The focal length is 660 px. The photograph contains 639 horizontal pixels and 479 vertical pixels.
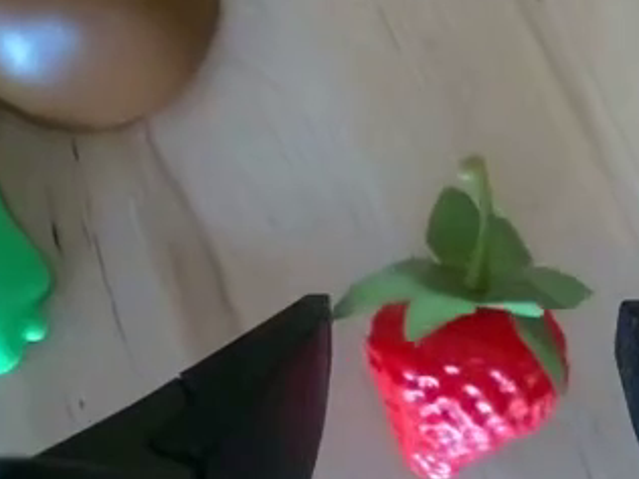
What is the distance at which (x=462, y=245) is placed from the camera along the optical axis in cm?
11.4

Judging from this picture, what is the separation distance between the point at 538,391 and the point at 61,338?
0.08m

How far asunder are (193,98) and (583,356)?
3.56 inches

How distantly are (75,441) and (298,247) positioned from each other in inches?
2.54

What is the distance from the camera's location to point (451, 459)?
0.10m

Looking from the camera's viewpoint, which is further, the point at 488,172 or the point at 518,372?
the point at 488,172

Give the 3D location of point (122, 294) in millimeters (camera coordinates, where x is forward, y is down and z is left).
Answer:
(126, 10, 35)

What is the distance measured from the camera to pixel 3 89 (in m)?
0.12

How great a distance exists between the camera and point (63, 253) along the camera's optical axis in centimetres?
12.8

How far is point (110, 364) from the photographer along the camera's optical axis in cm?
12.4

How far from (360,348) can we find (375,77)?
0.05 meters

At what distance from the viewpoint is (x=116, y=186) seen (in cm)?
12.9

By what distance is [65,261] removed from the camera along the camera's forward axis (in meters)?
0.13

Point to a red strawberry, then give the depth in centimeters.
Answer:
(466, 380), 9.6 centimeters

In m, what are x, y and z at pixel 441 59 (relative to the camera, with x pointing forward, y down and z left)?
(0.131, -0.037, -0.025)

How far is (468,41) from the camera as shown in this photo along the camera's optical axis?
131 mm

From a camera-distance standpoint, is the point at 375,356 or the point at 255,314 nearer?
the point at 375,356
